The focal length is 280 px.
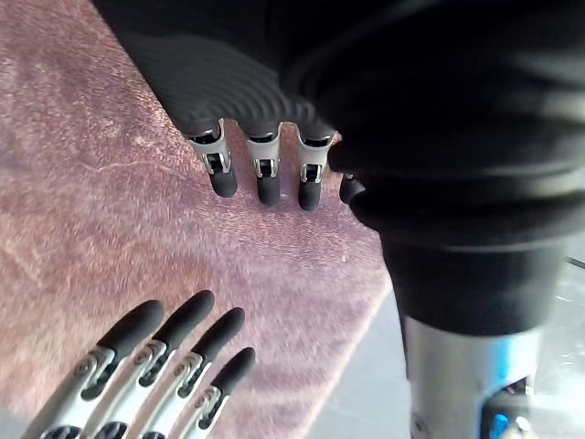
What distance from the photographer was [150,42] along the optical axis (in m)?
0.06

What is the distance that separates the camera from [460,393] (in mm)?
58

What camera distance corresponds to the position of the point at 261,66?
61 mm

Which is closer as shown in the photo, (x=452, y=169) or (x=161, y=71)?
(x=452, y=169)

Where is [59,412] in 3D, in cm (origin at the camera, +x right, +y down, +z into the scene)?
(-8.7, 6.5, 9.8)

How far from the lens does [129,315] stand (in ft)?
0.45

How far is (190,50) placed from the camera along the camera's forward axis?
2.35 inches

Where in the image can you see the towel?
(101, 220)

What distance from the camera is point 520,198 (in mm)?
45

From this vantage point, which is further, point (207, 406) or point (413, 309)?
point (207, 406)

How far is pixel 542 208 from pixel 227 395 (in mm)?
160

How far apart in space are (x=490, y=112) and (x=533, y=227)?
20mm

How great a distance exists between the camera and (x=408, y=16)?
0.04 metres

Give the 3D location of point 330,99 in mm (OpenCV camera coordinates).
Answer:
(6, -28, 58)

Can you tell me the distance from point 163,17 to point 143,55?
0.045 feet

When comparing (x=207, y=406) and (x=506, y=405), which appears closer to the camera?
(x=506, y=405)

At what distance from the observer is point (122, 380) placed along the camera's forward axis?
0.12 meters
